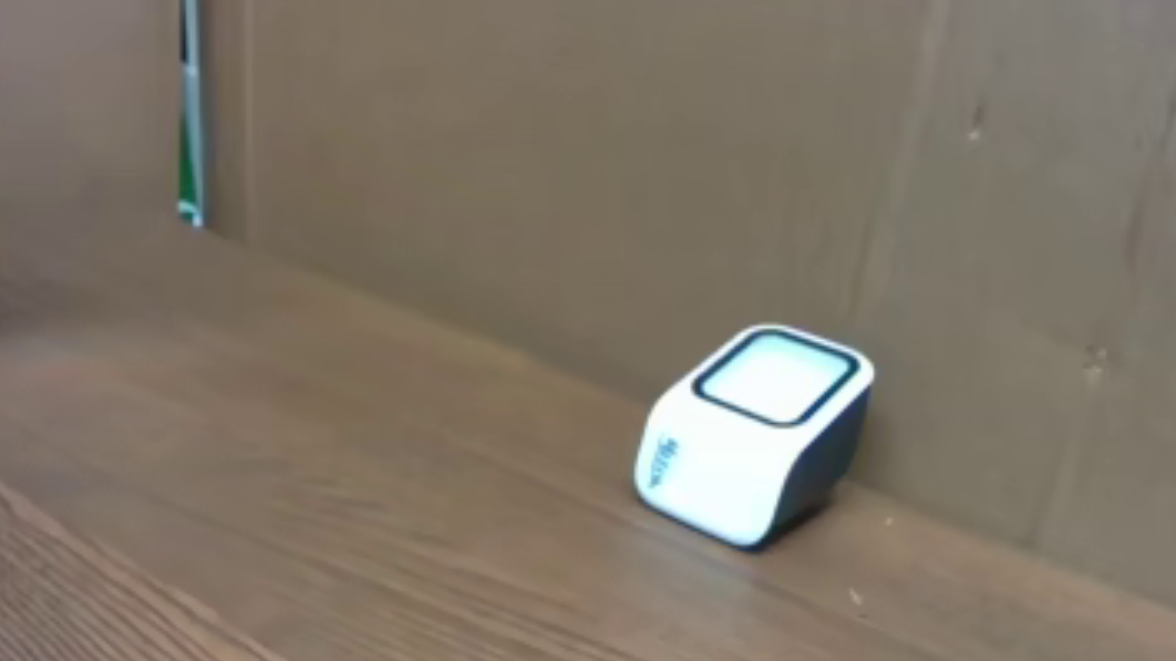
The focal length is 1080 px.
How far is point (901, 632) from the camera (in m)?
0.52
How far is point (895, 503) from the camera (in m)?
0.67
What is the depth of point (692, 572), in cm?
54.3
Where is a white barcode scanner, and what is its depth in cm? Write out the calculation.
Position in the image: (752, 426)
Edge pixels: (666, 393), (846, 470)
Size in the image = √((846 − 666)² + (470 − 393)²) = 196 px
True size ≈ 11.2 cm
Depth = focal length × true size / size in the image = 1080 × 11.2 / 196 = 61.7 cm
